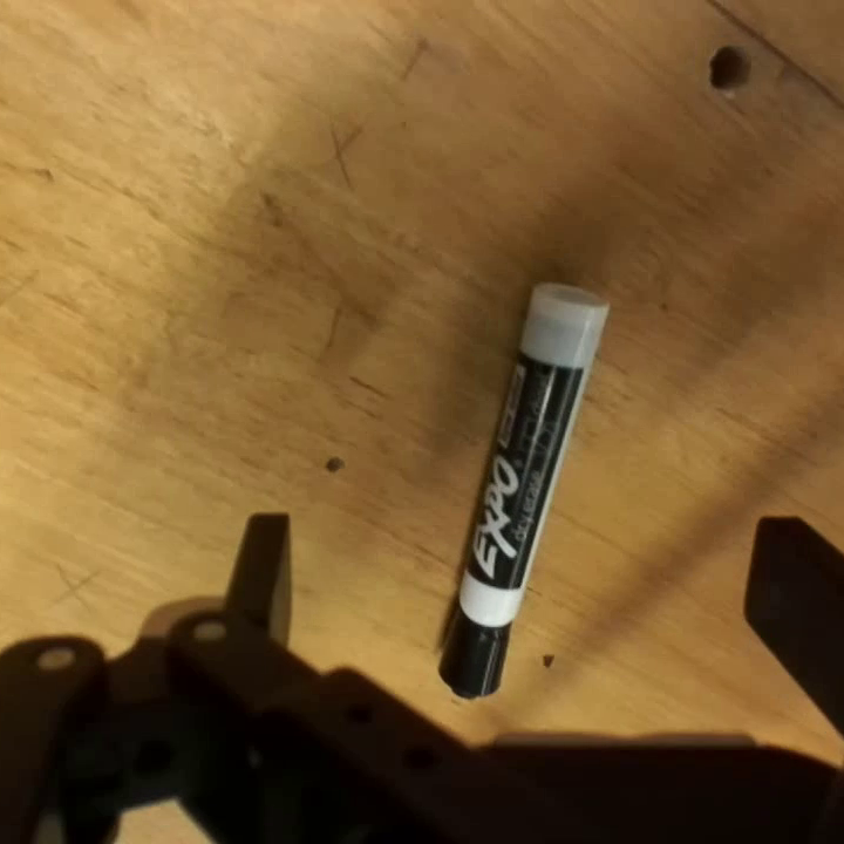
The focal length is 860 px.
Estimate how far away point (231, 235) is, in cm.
20.3
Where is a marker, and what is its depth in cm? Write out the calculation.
Position in the image: (519, 494)
Edges: (459, 697), (574, 287)
Apparent span = √((574 - 459)² + (697 - 287)²) = 426 px
True span ≈ 11.3 cm
Depth = focal length × true span / apparent span = 860 × 11.3 / 426 = 22.8 cm
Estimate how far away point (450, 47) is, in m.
0.19
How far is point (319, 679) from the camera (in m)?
0.10
